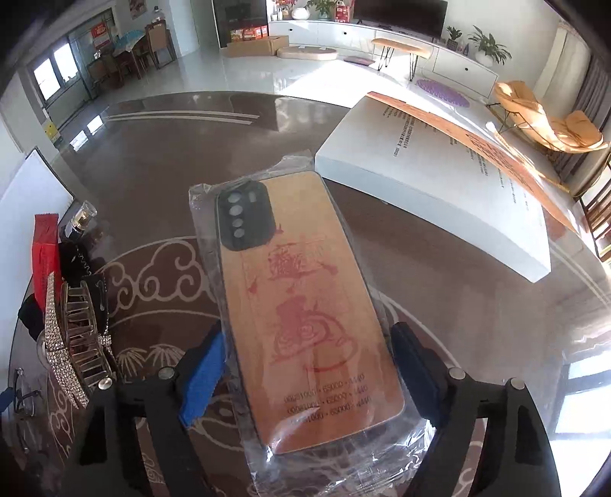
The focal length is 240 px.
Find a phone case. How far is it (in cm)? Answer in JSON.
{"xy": [319, 373], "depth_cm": 9.7}
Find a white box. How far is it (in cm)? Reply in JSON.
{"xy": [382, 152], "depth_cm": 14.3}
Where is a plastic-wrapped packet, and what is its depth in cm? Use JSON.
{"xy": [327, 418], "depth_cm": 8.7}
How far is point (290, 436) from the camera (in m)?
0.083
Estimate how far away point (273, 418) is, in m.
0.087
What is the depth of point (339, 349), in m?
0.102
